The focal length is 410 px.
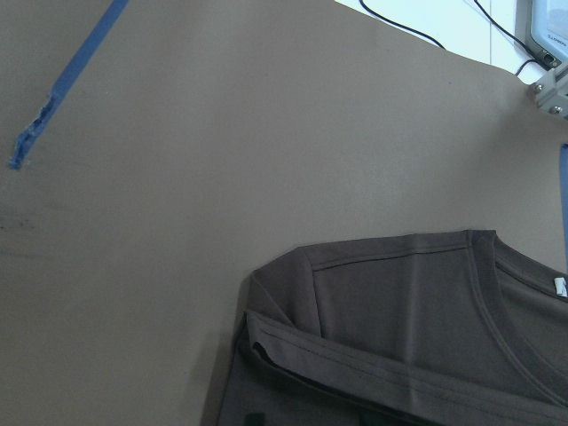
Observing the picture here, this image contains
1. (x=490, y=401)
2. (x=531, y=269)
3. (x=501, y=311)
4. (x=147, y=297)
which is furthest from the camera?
(x=531, y=269)

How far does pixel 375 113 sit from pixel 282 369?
0.21m

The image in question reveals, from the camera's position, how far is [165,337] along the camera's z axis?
22.6 cm

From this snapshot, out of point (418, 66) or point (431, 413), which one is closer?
point (431, 413)

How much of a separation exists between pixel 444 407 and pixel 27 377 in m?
0.23

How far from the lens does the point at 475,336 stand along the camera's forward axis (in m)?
0.28

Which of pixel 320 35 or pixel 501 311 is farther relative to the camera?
pixel 320 35

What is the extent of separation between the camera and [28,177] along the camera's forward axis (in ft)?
0.79

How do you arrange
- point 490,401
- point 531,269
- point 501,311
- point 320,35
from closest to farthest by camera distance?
point 490,401 < point 501,311 < point 531,269 < point 320,35

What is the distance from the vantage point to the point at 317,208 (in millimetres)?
285

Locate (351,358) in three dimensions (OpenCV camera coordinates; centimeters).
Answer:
(4.0, 8.6, 24.7)

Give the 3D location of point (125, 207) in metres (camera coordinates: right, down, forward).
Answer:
(-0.096, -0.005, 0.248)

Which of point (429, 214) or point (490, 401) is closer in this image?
point (490, 401)

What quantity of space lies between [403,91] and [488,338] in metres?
0.21

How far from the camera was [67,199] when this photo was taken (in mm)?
240

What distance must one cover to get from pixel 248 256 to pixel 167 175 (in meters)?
0.07

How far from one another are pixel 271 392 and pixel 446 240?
0.551ft

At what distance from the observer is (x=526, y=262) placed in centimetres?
31.6

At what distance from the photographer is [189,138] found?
0.28 m

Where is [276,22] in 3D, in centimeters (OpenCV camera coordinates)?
(-0.7, -16.1, 34.5)

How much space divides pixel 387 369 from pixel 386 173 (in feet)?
0.46

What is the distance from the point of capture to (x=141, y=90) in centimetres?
28.3

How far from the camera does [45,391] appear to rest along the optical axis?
0.20 meters
